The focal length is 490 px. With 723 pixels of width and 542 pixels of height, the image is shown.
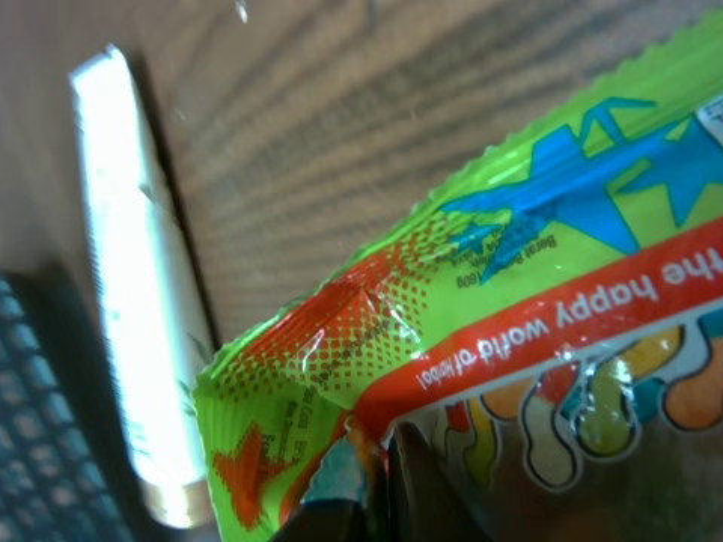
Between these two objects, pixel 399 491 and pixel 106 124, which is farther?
pixel 106 124

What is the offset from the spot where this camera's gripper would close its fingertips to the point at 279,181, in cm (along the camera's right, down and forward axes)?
(-2.8, -6.1, 5.4)

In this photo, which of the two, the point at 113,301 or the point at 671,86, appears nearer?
the point at 671,86

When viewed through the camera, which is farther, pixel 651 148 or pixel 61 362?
pixel 61 362

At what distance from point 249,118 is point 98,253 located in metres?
0.124

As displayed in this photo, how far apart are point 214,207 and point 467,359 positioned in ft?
0.415

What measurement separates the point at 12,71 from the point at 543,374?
389 mm

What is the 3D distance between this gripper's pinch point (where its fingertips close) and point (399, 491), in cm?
2.6

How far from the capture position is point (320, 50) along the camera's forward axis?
0.116m

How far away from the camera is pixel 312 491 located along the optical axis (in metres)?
0.066

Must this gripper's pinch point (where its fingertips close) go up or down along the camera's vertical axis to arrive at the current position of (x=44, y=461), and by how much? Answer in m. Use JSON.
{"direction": "down", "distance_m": 0.131}

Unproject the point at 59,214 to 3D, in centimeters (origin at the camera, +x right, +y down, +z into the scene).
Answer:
(-23.0, -4.3, 37.9)

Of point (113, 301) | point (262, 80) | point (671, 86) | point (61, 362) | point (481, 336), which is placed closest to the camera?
point (671, 86)

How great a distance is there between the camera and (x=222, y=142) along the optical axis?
0.165m

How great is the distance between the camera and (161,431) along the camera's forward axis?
227 mm

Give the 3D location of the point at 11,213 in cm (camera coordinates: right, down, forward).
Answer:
(-38.6, -6.4, 55.0)

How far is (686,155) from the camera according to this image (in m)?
0.067

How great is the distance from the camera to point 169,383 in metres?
0.220

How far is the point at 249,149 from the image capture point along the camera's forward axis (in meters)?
0.154

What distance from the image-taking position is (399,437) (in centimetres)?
8.4

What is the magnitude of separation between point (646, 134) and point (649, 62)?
1.0 cm

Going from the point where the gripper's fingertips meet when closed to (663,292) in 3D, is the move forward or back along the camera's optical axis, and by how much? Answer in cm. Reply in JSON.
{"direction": "back", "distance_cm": 2.2}

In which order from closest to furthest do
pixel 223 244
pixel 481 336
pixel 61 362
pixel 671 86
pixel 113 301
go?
pixel 671 86 → pixel 481 336 → pixel 223 244 → pixel 113 301 → pixel 61 362

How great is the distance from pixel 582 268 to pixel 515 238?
0.012 meters

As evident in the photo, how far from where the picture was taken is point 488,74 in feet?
0.286

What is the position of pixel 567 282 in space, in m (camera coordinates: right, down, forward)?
(0.034, 0.002, 0.080)

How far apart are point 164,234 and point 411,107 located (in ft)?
0.449
